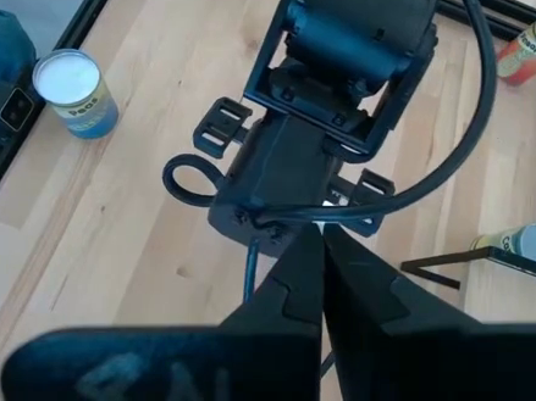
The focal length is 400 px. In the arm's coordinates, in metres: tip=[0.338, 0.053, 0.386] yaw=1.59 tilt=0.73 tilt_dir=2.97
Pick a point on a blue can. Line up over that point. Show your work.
Blue can: pixel (68, 83)
Going straight down, the gripper lands at: (236, 309)
Offset right in the image ≈ -0.198 m
Offset up in the image ≈ 0.228 m
Image right, in the arm's axes = (cos(yaw), sin(yaw)) = (cos(1.59), sin(1.59)) = (-0.019, 1.000)
Image up, in the arm's axes = (-sin(yaw), cos(yaw)) = (-1.000, -0.019)
Move = offset right · image right + offset up · image up = -0.198 · (-0.019, 1.000) + 0.228 · (-1.000, -0.019) = (-0.224, -0.202) m
Goal = tip + move = (0.338, 0.053) + (-0.224, -0.202) = (0.114, -0.149) m
Length of the move = √((-0.224)² + (-0.202)²) = 0.302 m
Lined up already (within 0.02 m)? 0.302 ≥ 0.02, so no
